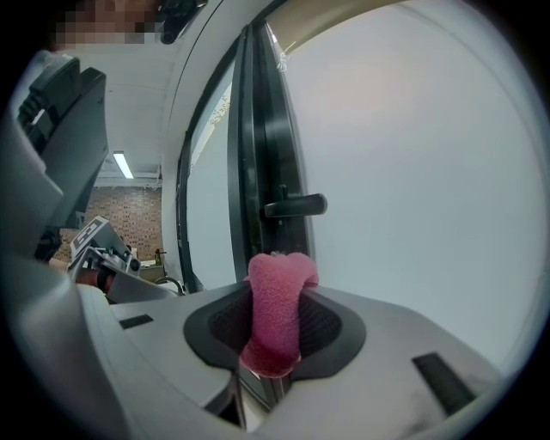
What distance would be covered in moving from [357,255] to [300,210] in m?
0.11

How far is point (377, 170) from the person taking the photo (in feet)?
0.49

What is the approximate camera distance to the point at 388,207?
0.14m

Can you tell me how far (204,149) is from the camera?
87.7cm

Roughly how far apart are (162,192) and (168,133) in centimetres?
109.6

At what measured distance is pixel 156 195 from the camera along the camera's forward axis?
107.11 inches

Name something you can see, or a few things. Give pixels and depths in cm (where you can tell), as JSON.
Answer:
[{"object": "handle", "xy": [297, 205], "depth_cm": 16.9}, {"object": "cloth", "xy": [277, 314]}]

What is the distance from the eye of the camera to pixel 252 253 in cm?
28.4

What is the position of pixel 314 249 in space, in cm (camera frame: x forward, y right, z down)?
(22.2, 7.1, 6.0)

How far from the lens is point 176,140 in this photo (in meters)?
1.66

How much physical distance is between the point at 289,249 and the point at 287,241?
17 millimetres

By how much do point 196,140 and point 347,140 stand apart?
5.578 feet

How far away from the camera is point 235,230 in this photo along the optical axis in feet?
1.02

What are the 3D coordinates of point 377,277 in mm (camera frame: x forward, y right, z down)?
(148, 146, 88)

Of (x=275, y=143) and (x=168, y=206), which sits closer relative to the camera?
(x=275, y=143)

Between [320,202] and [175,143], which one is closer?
[320,202]

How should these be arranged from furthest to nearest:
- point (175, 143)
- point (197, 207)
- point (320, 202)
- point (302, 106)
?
1. point (175, 143)
2. point (197, 207)
3. point (302, 106)
4. point (320, 202)

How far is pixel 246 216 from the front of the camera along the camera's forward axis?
29.0 cm
